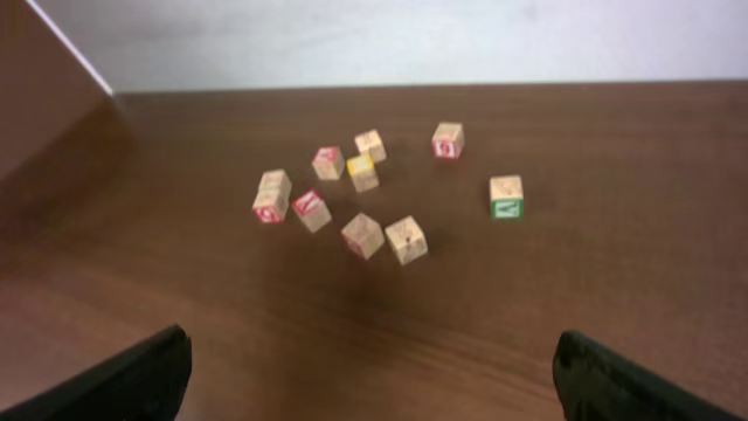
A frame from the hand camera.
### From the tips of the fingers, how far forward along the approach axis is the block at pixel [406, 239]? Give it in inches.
10.0 inches along the approach axis.

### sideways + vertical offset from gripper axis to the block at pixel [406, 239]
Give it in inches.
Go 1.3 inches to the right and 4.3 inches down.

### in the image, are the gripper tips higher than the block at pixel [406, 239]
No.

